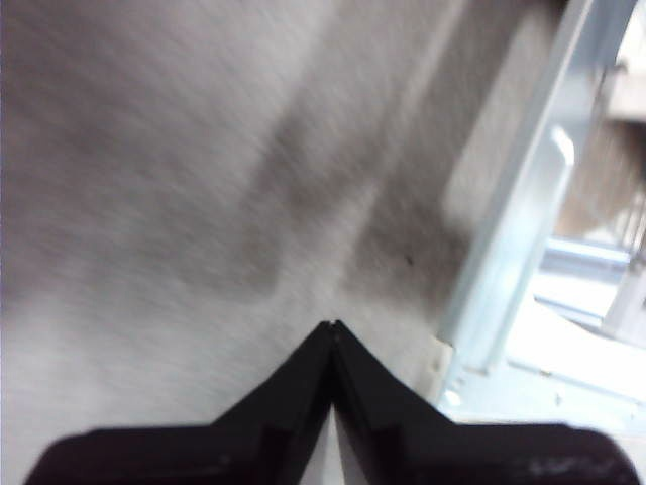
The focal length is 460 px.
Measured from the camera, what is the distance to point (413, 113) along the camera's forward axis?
0.546 ft

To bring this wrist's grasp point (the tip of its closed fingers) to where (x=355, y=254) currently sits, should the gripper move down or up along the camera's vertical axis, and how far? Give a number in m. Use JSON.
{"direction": "up", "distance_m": 0.026}

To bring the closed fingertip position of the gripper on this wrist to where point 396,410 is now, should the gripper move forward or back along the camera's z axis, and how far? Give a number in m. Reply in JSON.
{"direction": "back", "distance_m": 0.041}

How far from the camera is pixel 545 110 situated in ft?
0.463

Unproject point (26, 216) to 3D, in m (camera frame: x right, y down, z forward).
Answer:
(-0.066, -0.006, 0.101)

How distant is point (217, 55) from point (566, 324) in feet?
0.559

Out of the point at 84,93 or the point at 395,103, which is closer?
the point at 84,93

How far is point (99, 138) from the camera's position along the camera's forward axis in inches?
4.17

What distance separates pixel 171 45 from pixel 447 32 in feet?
0.337

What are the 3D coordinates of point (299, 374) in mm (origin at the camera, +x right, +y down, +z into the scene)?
(-7, 28, 97)

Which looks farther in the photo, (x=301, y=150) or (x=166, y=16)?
(x=301, y=150)

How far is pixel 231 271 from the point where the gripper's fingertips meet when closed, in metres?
0.039

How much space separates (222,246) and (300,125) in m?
0.043

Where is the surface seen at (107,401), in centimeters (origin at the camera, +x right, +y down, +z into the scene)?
(-5.9, 4.2, 12.3)

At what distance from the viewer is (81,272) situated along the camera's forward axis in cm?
11.1

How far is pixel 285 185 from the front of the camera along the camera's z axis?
140mm

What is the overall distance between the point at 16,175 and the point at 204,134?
4.3cm

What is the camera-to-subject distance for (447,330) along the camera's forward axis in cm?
13.8

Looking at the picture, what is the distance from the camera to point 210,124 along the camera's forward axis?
0.121 m

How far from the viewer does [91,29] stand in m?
0.100

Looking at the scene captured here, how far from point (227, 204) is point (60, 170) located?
0.042 meters

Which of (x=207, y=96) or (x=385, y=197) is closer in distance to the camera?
(x=207, y=96)

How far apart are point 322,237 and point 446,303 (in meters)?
0.083

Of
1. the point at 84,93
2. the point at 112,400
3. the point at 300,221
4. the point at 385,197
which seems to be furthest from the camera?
the point at 385,197

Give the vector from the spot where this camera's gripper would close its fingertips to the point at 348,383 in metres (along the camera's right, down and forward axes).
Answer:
(0.003, -0.001, -0.029)

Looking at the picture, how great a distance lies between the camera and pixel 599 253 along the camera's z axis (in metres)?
0.291

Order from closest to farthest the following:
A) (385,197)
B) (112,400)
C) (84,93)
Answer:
1. (84,93)
2. (112,400)
3. (385,197)
